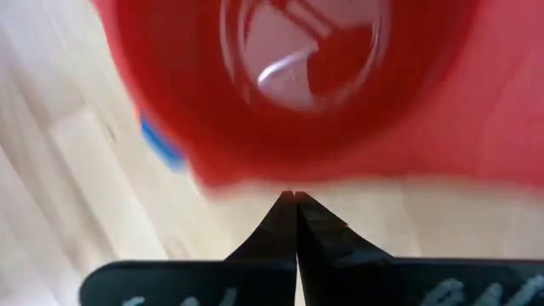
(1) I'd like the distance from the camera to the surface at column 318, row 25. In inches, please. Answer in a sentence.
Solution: From where the picture was taken, the surface at column 318, row 25 is about 4.2 inches away.
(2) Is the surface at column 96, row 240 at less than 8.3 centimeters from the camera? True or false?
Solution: False.
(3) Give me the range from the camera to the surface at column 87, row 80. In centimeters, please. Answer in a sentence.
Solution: The surface at column 87, row 80 lies at roughly 14.7 centimeters from the camera.
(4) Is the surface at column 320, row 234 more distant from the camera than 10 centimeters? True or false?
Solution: False.
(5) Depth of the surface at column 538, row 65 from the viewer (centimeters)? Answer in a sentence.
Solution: Relative to the camera, the surface at column 538, row 65 sits at a depth of 8.8 centimeters.
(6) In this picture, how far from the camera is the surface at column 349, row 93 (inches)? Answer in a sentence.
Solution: The surface at column 349, row 93 sits 4.4 inches from the camera.
